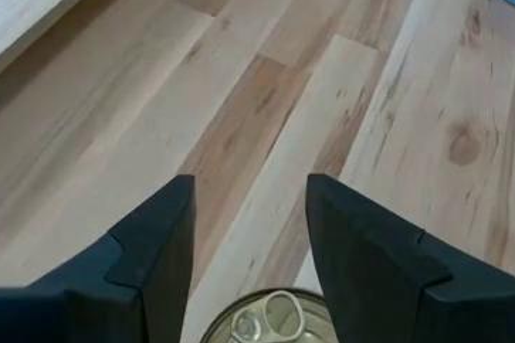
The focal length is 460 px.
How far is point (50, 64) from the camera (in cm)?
32.6
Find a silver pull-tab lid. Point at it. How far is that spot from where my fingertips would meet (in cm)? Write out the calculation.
Where the fingertips would meet: pixel (257, 198), depth ≈ 11.0 cm
Silver pull-tab lid: pixel (254, 333), depth ≈ 20.0 cm
Ahead = object depth - fingertip depth = 20.0 - 11.0 = 9.0 cm
Right of the fingertips ≈ 0.7 cm
Down from the fingertips ≈ 7.5 cm
Straight-line distance = sqrt(ahead^2 + right^2 + down^2) = sqrt(9.0^2 + 0.7^2 + 7.5^2) = 11.7 cm
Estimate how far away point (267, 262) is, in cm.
24.8
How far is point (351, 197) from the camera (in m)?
0.09
